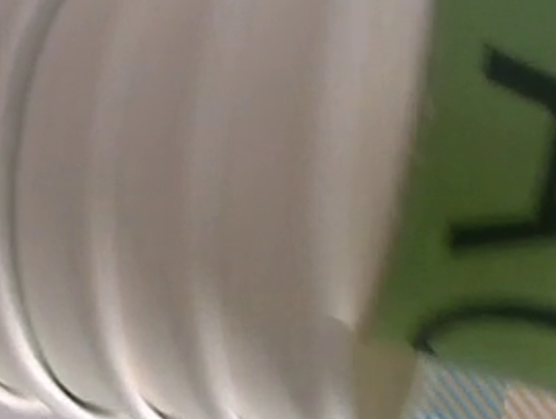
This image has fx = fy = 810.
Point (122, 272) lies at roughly 10.0 centimeters from the camera.
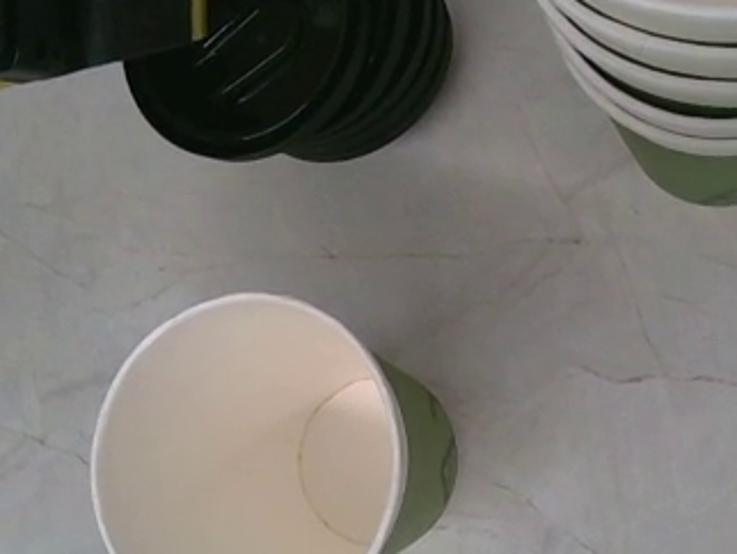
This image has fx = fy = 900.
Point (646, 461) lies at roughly 29.9 centimeters from the camera.
